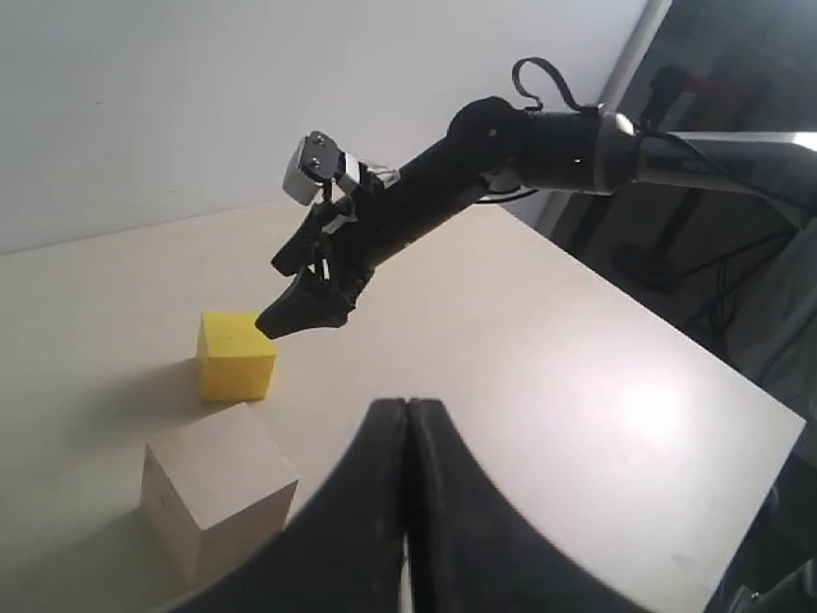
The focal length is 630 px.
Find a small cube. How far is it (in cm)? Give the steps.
Pixel: (220, 484)
Edge pixels: (154, 526), (279, 453)
Span in the image = √((279 - 154)² + (526 - 453)²) = 145 px
True span ≈ 10.4 cm
Distance from the camera = focal length · true span / span in the image = 630 · 10.4 / 145 = 45.2 cm
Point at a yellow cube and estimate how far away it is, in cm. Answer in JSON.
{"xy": [234, 354], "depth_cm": 56.0}
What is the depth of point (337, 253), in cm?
49.8
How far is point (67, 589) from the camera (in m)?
0.427
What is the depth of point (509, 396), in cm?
71.2
